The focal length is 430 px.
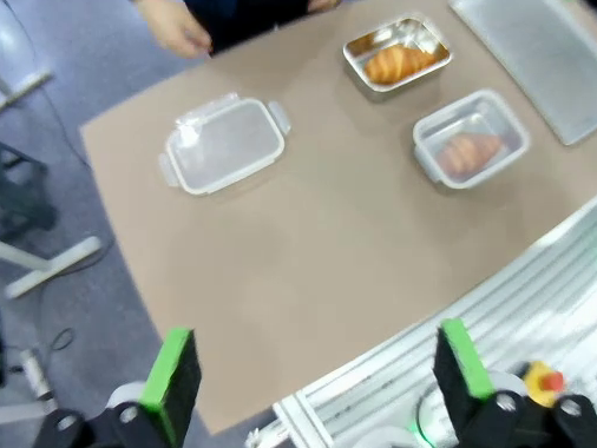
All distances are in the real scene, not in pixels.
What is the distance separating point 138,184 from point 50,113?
1494mm

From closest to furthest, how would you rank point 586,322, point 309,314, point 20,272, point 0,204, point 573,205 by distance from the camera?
point 309,314
point 573,205
point 586,322
point 0,204
point 20,272

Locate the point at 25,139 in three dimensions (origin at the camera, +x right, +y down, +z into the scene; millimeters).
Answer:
(-1316, -396, 1741)

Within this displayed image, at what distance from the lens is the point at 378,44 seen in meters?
0.754

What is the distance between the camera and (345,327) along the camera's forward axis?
629 mm

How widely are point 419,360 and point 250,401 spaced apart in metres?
0.327

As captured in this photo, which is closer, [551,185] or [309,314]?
[309,314]

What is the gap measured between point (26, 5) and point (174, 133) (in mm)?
2297

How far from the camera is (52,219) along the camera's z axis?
160.3 centimetres

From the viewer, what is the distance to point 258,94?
2.436ft

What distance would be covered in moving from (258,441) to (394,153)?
1011 mm

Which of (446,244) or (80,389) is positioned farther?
(80,389)

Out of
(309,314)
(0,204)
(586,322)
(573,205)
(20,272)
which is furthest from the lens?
(20,272)

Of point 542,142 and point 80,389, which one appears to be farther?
point 80,389

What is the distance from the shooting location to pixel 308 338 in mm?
625

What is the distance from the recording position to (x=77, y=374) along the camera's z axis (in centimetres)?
146.1

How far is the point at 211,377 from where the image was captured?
0.610 m

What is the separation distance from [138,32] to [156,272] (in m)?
1.722

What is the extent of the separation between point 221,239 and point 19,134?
67.21 inches

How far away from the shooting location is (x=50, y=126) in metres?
1.757

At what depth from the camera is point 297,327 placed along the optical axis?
630 mm

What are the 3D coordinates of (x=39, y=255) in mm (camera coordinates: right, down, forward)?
(-1098, 136, 1584)

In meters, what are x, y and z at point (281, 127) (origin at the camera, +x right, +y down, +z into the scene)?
(-0.030, -0.164, 0.717)
